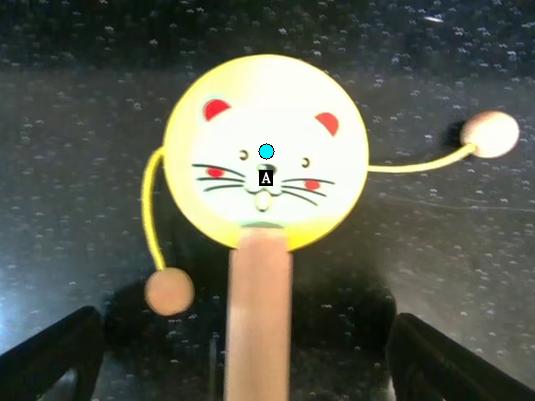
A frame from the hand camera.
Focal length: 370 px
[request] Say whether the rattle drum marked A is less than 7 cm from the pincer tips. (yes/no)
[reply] yes
